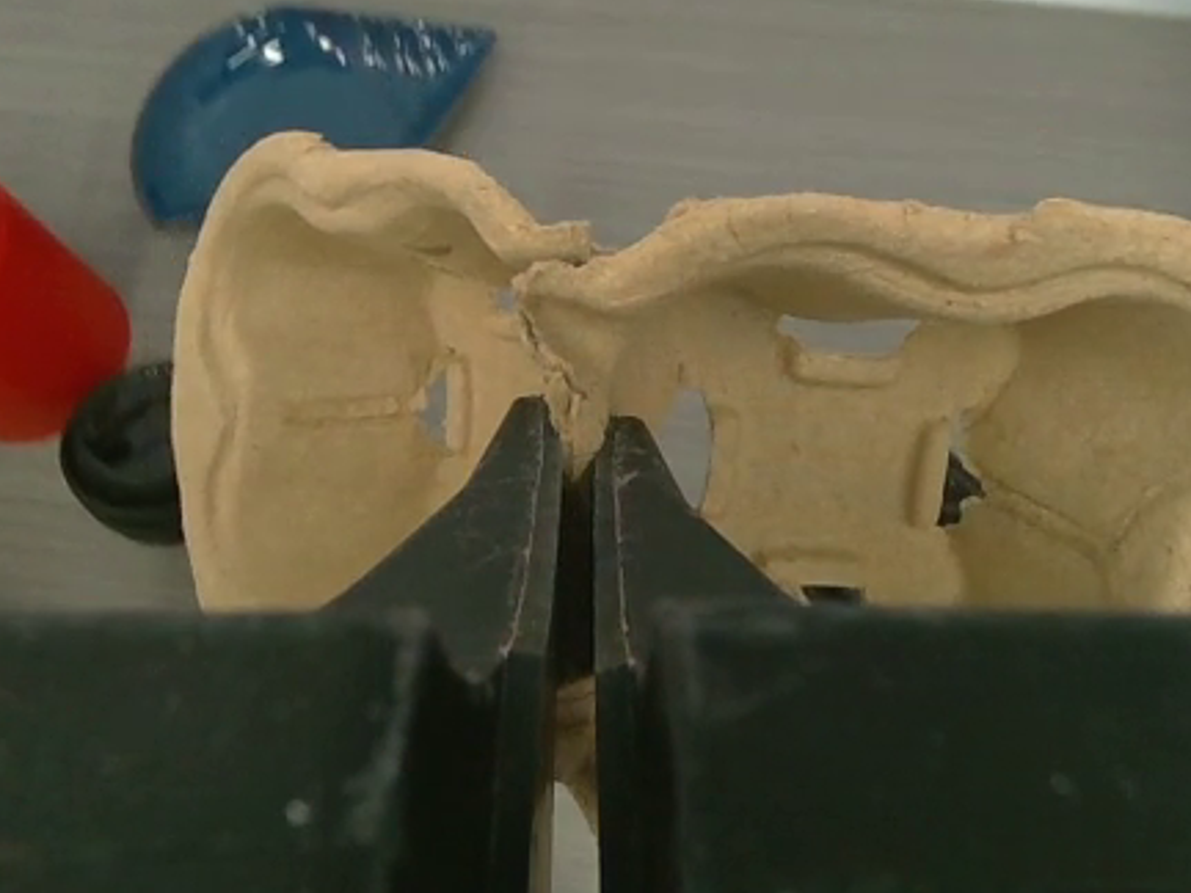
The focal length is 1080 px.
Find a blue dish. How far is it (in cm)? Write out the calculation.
Pixel: (359, 81)
Edges: (133, 149), (483, 29)
Size in the image = √((483 - 133)² + (149 - 29)²) = 370 px
Physical size ≈ 20.8 cm
Depth = focal length · physical size / size in the image = 1080 · 20.8 / 370 = 60.7 cm
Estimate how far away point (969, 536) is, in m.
0.17
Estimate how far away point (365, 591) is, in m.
0.08
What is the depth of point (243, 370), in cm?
17.7
